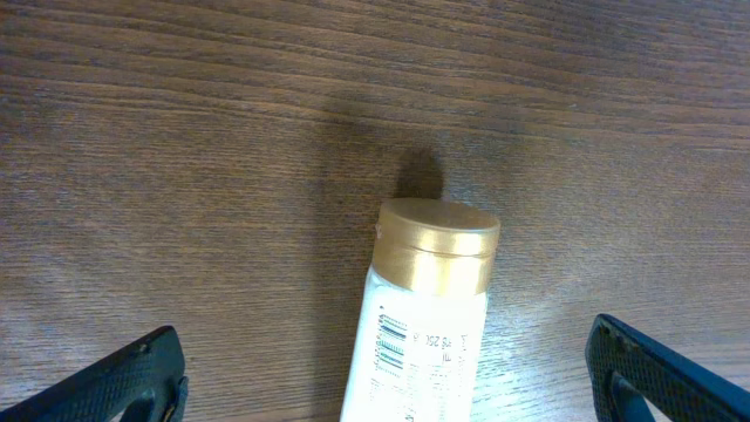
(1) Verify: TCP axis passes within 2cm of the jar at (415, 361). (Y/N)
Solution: N
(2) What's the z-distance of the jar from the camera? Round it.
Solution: It's roughly 14cm from the lens.
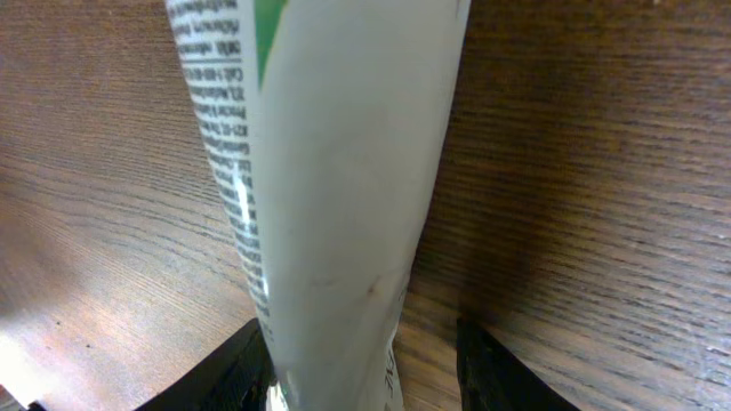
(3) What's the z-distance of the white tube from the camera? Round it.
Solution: It's roughly 5cm from the lens.
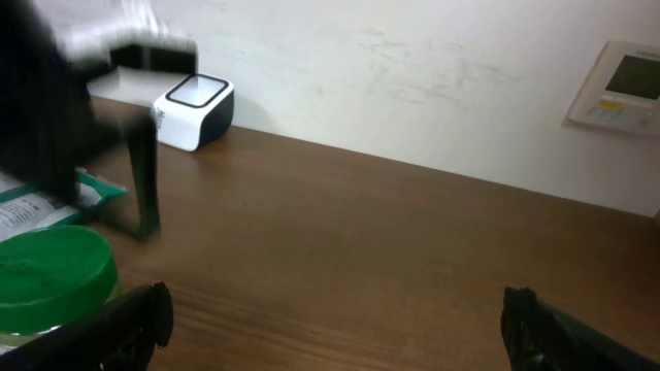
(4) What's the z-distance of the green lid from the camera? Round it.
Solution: It's roughly 19cm from the lens.
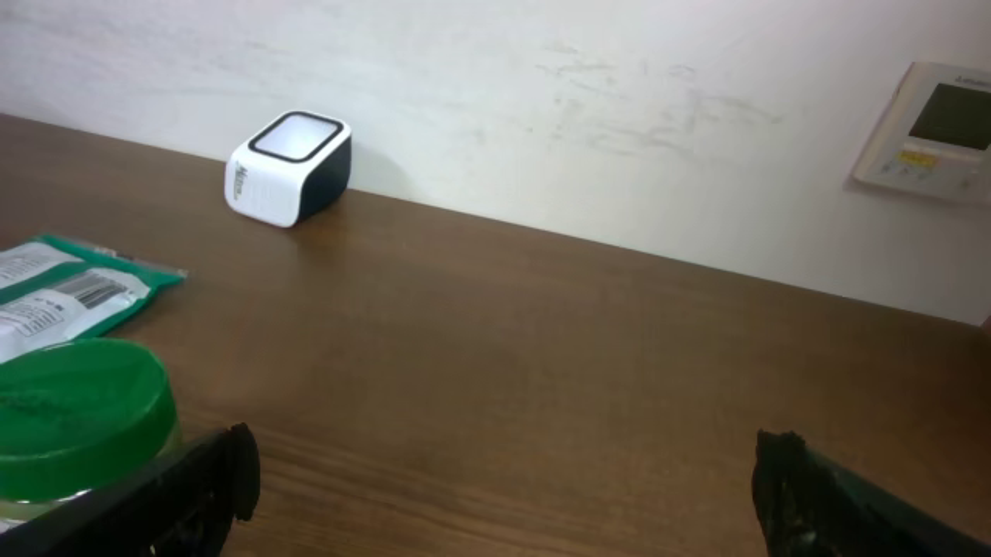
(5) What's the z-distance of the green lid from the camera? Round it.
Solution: It's roughly 19cm from the lens.
